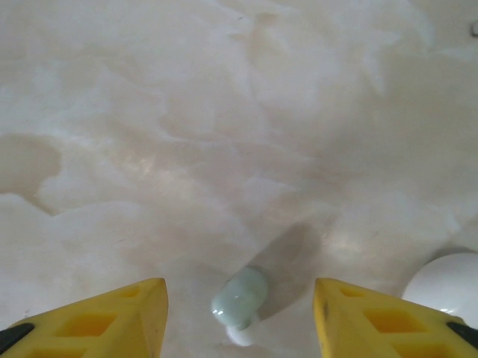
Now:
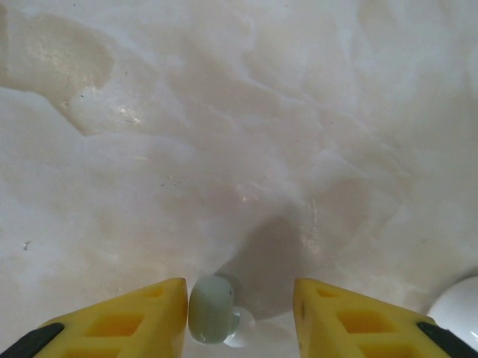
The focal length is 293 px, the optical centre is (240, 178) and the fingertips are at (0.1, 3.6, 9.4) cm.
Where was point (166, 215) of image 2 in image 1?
[130, 264]
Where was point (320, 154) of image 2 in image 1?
[248, 181]
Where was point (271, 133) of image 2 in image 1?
[199, 175]
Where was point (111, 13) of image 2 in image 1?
[52, 119]
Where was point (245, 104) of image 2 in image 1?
[171, 158]
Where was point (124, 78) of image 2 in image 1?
[72, 165]
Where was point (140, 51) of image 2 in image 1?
[79, 140]
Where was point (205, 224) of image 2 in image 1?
[161, 264]
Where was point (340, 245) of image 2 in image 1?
[294, 252]
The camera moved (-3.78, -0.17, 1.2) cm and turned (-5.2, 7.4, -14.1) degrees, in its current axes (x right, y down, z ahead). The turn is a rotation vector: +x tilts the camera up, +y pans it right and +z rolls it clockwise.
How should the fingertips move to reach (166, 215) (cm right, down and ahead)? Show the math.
In image 1: (130, 264)
Lens distortion: small
Without the rotation = (130, 264) rotated by (5.2, -7.4, 14.1) degrees = (72, 205)
Parallax in x = 72 − 166 = -94 px
Pixels from centre = 72 − 240 = -168 px
Depth = (focal length × move right − pixels from centre × move ahead) ÷ parallax = (293 × (-3.78) − (-168) × 1.2) ÷ (-94) = (-1107.54 − (-201.6)) ÷ (-94) = -905.94 ÷ (-94) = 9.6 cm
Right of the camera = (x − centre x) × depth ÷ focal length = (166 − 240) × 9.6 ÷ 293 = -2.4 cm
Down from the camera = (y − centre y) × depth ÷ focal length = (215 − 178) × 9.6 ÷ 293 = 1.2 cm
From the fingertips = (right, down, depth) − fingertips = (-2.4, 1.2, 9.6) − (0.1, 3.6, 9.4) = (-2.5, -2.4, 0.2) cm
Would the fingertips close on that exact spot? no
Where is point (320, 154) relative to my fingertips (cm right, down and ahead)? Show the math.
In image 1: (248, 181)
Lens distortion: small
Without the rotation = (248, 181) rotated by (5.2, -7.4, 14.1) degrees = (213, 152)
Parallax in x = 213 − 320 = -107 px
Pixels from centre = 213 − 240 = -27 px
Depth = (focal length × move right − pixels from centre × move ahead) ÷ parallax = (293 × (-3.78) − (-27) × 1.2) ÷ (-107) = (-1107.54 − (-32.4)) ÷ (-107) = -1075.14 ÷ (-107) = 10.0 cm
Right of the camera = (x − centre x) × depth ÷ focal length = (320 − 240) × 10.0 ÷ 293 = 2.7 cm
Down from the camera = (y − centre y) × depth ÷ focal length = (154 − 178) × 10.0 ÷ 293 = -0.8 cm
From the fingertips = (right, down, depth) − fingertips = (2.7, -0.8, 10.0) − (0.1, 3.6, 9.4) = (2.6, -4.4, 0.6) cm
Would the fingertips close on that exact spot? no
